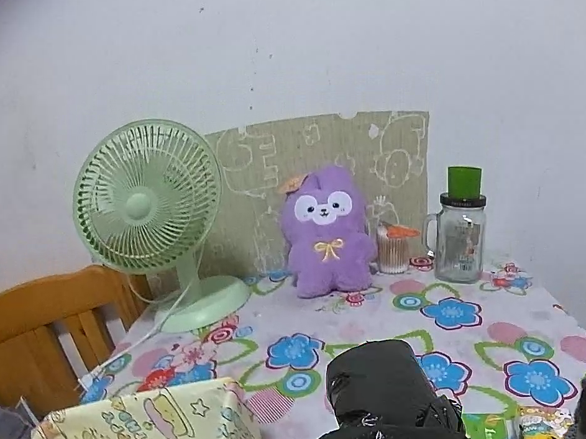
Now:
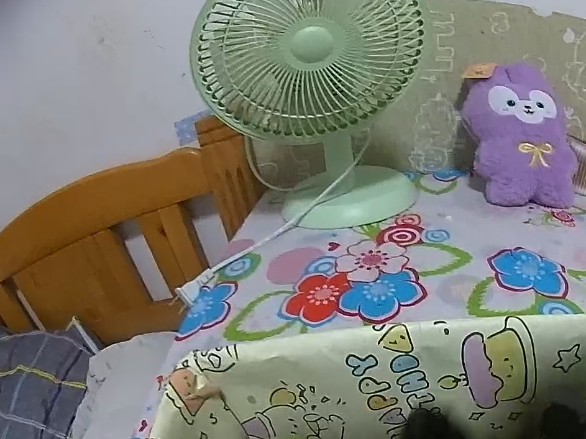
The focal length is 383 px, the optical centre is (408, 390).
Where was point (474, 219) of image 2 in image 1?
[276, 314]
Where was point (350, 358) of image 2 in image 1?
[103, 414]
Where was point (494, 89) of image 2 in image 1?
[300, 199]
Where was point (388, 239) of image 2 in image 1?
[211, 338]
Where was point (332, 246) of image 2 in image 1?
[174, 347]
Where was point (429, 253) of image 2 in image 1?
[231, 346]
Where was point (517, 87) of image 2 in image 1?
[320, 192]
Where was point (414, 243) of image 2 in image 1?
[225, 340]
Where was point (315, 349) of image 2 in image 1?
[90, 410]
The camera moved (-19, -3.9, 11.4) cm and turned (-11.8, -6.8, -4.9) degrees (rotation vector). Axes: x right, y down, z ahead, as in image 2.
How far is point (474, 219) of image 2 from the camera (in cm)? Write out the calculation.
In image 1: (276, 314)
Lens distortion: too large to triangulate
Depth by eye ≈ 40.1 cm
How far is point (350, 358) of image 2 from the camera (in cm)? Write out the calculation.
In image 1: (103, 414)
Lens distortion: too large to triangulate
Depth by eye ≈ 14.2 cm
